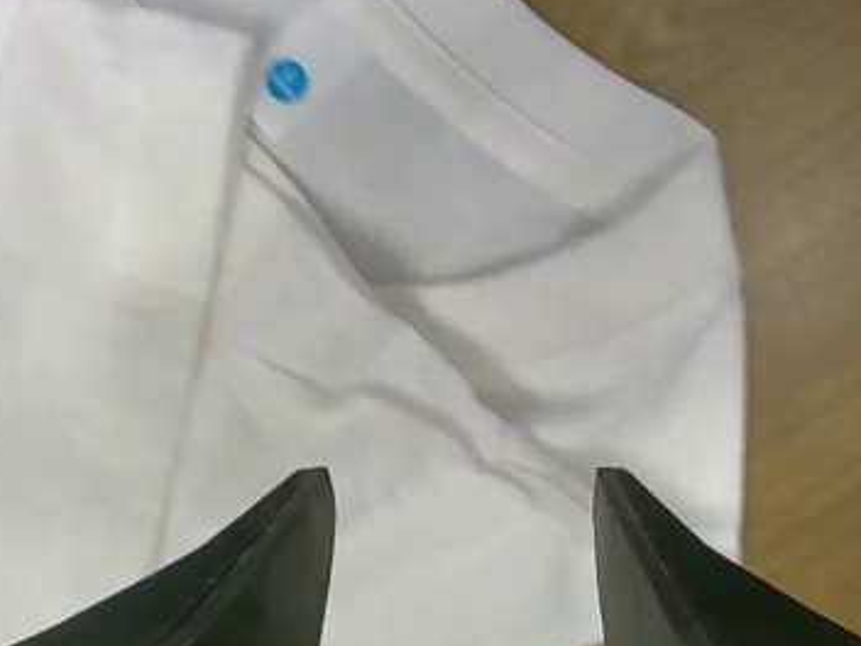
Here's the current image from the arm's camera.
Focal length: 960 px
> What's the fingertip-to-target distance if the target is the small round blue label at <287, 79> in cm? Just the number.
10.3
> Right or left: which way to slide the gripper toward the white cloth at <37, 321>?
left
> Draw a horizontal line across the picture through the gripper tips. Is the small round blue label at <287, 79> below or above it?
above
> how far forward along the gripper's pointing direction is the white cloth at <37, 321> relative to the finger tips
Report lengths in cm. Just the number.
7.0
